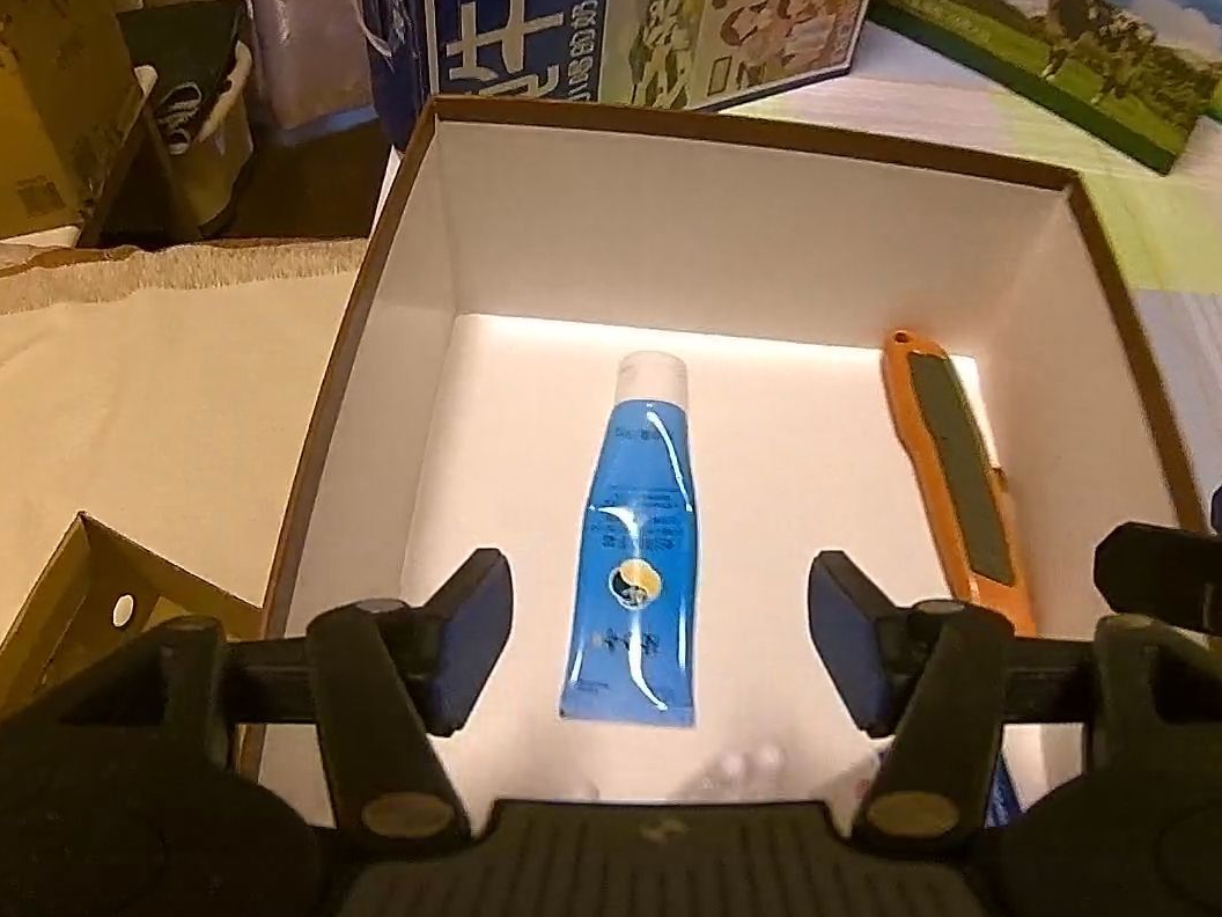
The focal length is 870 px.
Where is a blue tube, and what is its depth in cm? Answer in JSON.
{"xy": [635, 549], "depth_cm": 30.3}
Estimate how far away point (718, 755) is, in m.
0.271
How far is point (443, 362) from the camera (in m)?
0.355
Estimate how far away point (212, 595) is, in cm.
43.4
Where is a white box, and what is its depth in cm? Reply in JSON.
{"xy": [755, 225], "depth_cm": 32.6}
